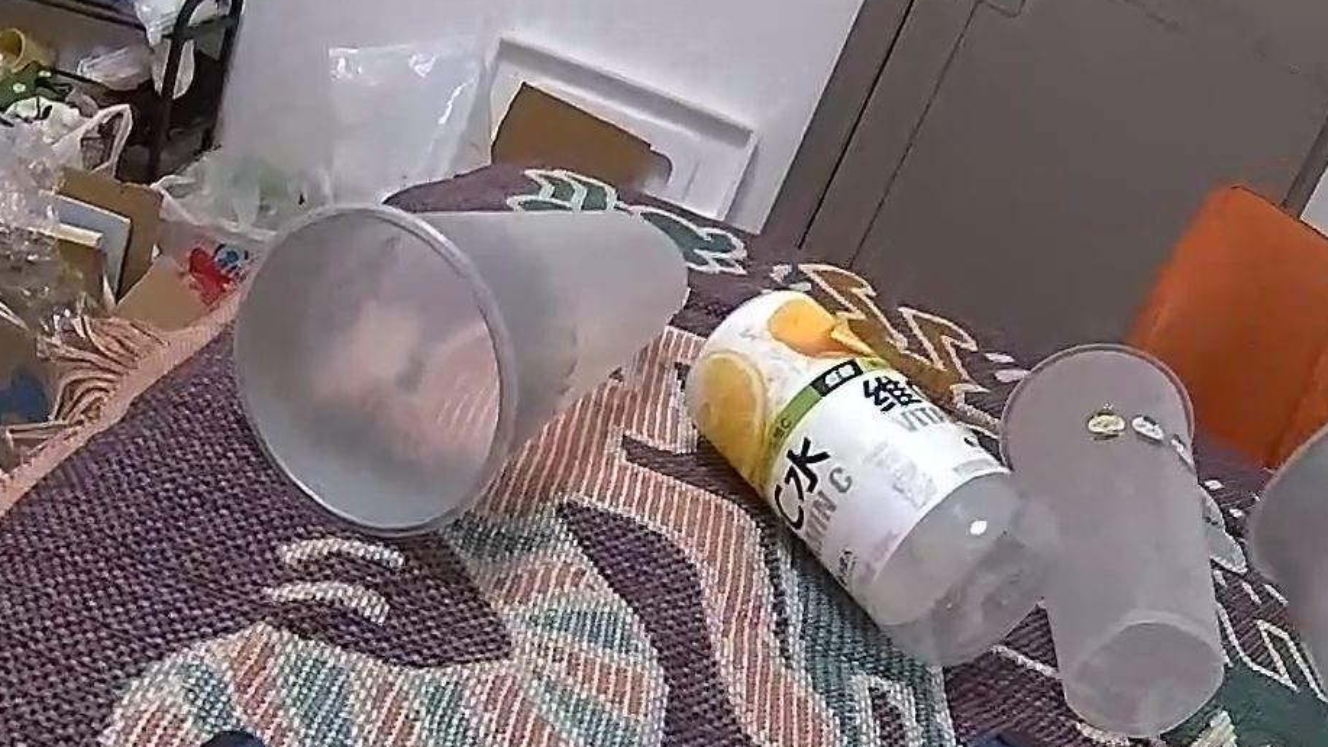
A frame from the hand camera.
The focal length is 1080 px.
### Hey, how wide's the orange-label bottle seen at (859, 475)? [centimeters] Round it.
6 cm

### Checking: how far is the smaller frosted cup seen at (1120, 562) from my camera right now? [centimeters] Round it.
33 cm

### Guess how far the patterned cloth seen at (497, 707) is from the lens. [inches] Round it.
10 in

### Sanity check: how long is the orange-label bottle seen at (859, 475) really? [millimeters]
131 mm

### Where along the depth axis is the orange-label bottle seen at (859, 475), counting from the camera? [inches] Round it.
12 in

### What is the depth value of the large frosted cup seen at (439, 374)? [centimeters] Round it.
25 cm

